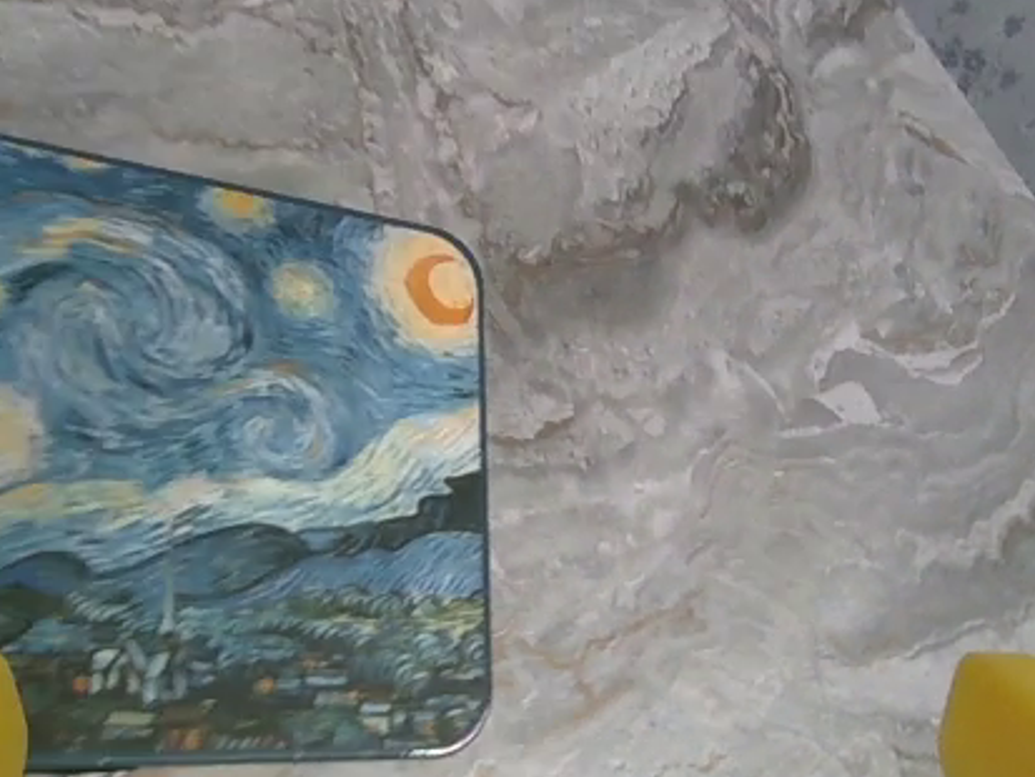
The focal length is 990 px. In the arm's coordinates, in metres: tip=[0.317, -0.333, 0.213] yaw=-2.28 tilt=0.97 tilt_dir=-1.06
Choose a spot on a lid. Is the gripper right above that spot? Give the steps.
Lid: at (78, 402)
Where the gripper would land: (202, 757)
Offset right in the image ≈ -0.034 m
Offset up in the image ≈ 0.067 m
Image right, in the arm's axes = (cos(yaw), sin(yaw)) = (cos(-2.28), sin(-2.28)) = (-0.651, -0.759)
Image up, in the arm's axes = (-sin(yaw), cos(yaw)) = (0.759, -0.651)
Move = offset right × image right + offset up × image up = -0.034 × (-0.651, -0.759) + 0.067 × (0.759, -0.651) = (0.073, -0.018) m
Goal = tip + move = (0.317, -0.333) + (0.073, -0.018) = (0.390, -0.351) m
Length of the move = √(0.073² + (-0.018)²) = 0.075 m
Lined up (within 0.02 m)? 0.075 ≥ 0.02, so no
